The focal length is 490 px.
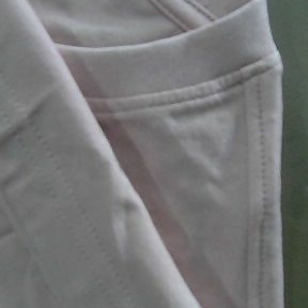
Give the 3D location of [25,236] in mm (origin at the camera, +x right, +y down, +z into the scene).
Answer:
(-41, 26, 159)

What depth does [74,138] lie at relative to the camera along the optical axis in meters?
0.159

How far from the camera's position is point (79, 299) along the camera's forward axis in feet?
0.514

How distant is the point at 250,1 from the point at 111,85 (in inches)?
2.04

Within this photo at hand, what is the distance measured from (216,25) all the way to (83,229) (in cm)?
7.7

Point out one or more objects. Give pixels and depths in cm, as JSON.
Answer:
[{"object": "collar", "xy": [179, 61], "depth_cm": 15.8}]

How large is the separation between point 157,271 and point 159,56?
0.068 meters

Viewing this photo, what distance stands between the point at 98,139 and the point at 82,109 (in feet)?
0.036

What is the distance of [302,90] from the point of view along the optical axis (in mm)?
156

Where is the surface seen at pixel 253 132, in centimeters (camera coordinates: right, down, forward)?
(3.2, -0.7, 15.5)

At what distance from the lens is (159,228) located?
157 mm

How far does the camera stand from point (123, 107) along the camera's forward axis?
160 millimetres

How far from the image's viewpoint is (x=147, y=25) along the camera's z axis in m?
0.160

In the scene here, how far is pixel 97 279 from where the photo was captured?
0.156m

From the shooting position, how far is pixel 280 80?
0.513 feet
